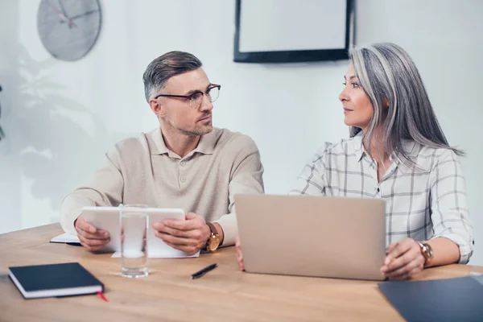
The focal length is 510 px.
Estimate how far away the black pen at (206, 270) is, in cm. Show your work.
Edge pixels: (191, 278), (217, 264)
True size parallel to the image plane ≈ 6.9 cm
Apparent size = sqrt((217 - 191)^2 + (278 - 264)^2) = 30 px
Distance from the camera = focal length * true size / apparent size = 510 * 6.9 / 30 = 117.3 cm
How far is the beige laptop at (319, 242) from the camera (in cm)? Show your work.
Edge pixels: (237, 233), (385, 240)
True size parallel to the image plane ≈ 32.0 cm
Apparent size = sqrt((385 - 237)^2 + (240 - 233)^2) = 148 px
Distance from the camera = focal length * true size / apparent size = 510 * 32.0 / 148 = 110.3 cm
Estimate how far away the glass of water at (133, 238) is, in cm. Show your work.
Edge pixels: (133, 207), (133, 277)
True size parallel to the image plane ≈ 16.6 cm
Apparent size = 277 - 207 = 70 px
Distance from the camera = focal length * true size / apparent size = 510 * 16.6 / 70 = 120.9 cm
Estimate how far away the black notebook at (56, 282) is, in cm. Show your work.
Edge pixels: (13, 284), (96, 278)
True size parallel to the image plane ≈ 17.6 cm
Apparent size = sqrt((96 - 13)^2 + (284 - 278)^2) = 83 px
Distance from the camera = focal length * true size / apparent size = 510 * 17.6 / 83 = 108.1 cm
